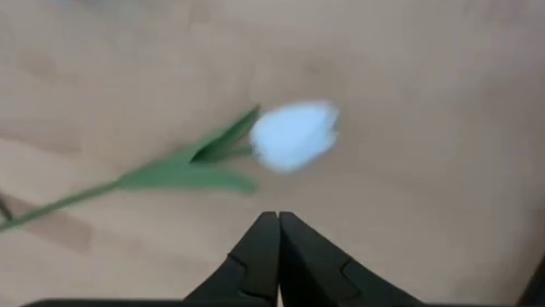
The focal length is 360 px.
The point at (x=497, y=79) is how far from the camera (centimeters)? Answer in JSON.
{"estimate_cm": 20.1}
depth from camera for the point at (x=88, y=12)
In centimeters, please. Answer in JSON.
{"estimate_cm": 21.6}
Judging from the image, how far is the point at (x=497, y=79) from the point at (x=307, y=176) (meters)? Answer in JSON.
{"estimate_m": 0.115}
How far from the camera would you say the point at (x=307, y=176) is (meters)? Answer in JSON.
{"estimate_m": 0.226}
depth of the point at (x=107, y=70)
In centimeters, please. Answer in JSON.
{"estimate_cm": 22.3}
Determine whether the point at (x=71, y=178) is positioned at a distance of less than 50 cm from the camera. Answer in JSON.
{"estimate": true}
